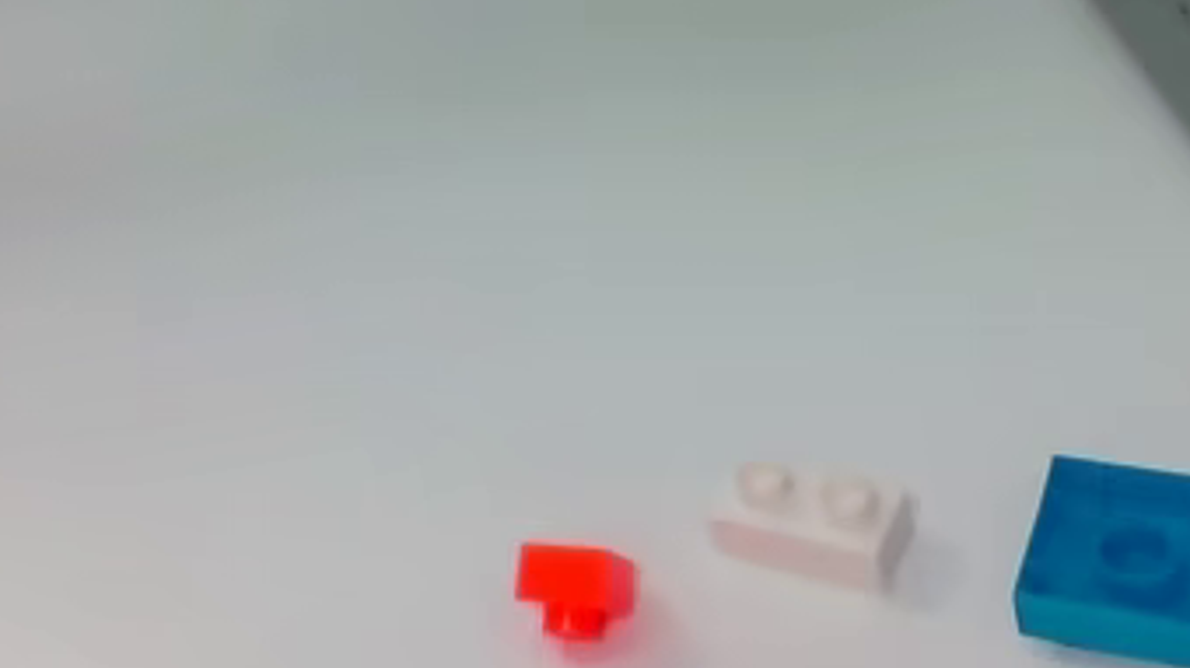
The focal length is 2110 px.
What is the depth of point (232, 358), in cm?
43.2
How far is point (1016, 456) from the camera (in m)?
0.368
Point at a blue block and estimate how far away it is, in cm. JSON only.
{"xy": [1132, 564], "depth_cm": 33.2}
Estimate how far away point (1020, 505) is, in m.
0.359
